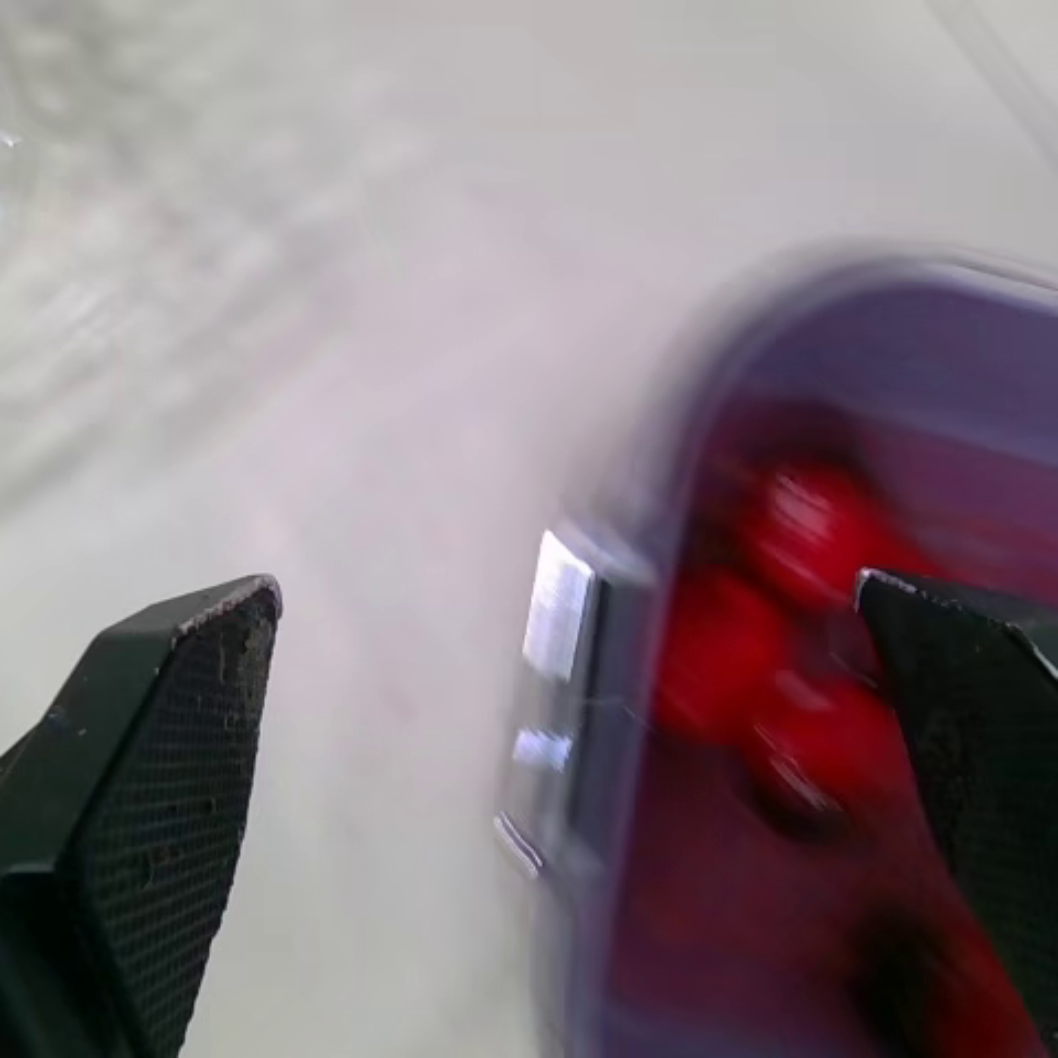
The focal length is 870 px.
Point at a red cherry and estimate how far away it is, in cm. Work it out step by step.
Location: (814, 527)
Edge pixels: (769, 580), (858, 482)
Apparent span = √((858 − 769)² + (580 − 482)²) = 132 px
Actual span ≈ 2.4 cm
Distance = focal length × actual span ÷ apparent span = 870 × 2.4 ÷ 132 = 15.8 cm
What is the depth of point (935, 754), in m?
0.09
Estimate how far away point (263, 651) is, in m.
0.10
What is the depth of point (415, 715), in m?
0.17
